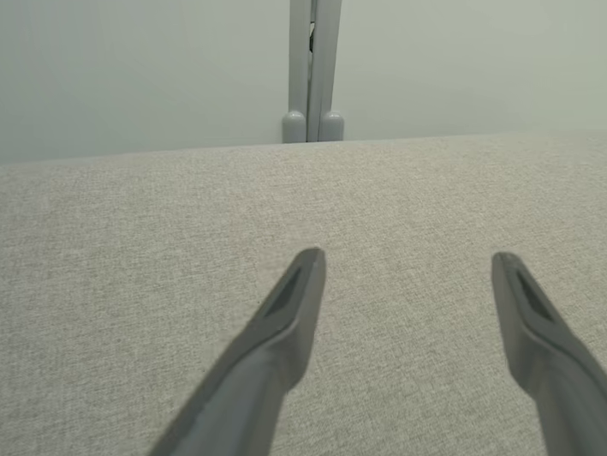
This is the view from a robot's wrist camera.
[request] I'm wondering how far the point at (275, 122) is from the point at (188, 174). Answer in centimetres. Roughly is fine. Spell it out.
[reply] Forty-two centimetres.
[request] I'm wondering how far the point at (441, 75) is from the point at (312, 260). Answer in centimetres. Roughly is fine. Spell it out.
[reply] Seventy-five centimetres.
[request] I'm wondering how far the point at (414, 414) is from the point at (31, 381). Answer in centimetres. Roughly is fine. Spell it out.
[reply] Seventeen centimetres.
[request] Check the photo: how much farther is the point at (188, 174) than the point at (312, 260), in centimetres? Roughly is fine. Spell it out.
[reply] Twenty-four centimetres.
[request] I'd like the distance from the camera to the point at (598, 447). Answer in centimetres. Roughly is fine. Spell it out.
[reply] Five centimetres.
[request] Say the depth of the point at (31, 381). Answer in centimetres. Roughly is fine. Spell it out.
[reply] Twenty centimetres.
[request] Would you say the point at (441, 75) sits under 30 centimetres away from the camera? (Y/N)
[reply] N.
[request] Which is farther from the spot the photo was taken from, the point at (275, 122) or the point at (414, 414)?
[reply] The point at (275, 122).
